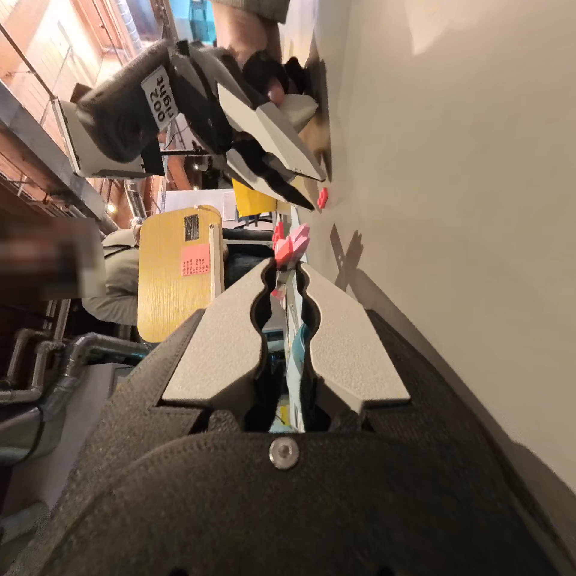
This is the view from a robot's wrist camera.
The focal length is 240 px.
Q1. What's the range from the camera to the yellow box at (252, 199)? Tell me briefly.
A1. Somewhere near 60.3 cm.

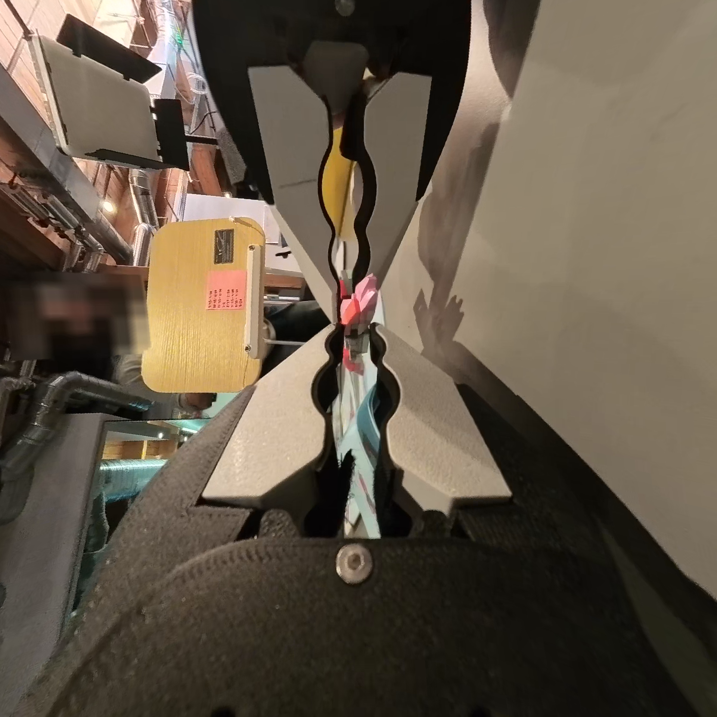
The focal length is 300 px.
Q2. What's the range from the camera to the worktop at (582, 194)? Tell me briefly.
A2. Somewhere near 7.9 cm.

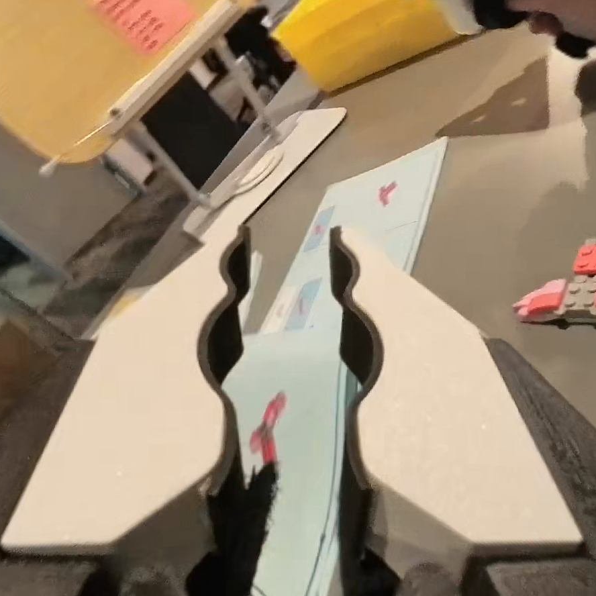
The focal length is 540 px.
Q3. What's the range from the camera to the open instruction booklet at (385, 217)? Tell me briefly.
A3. Somewhere near 41.6 cm.

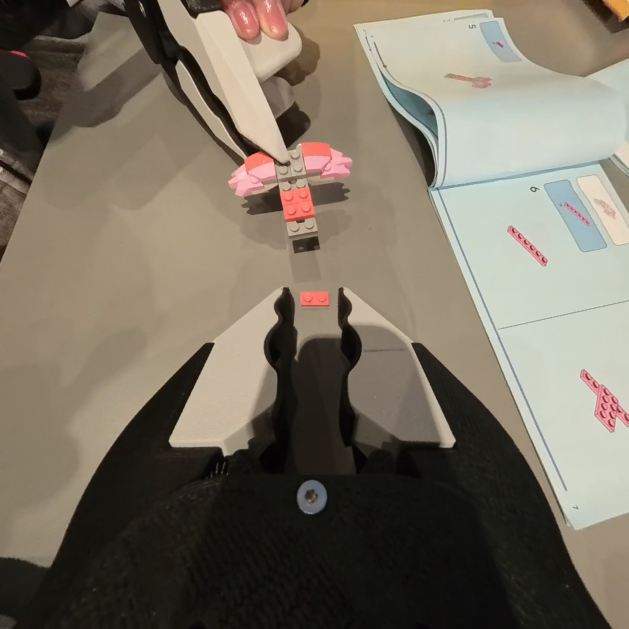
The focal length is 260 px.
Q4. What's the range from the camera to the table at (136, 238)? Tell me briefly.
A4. Somewhere near 16.5 cm.

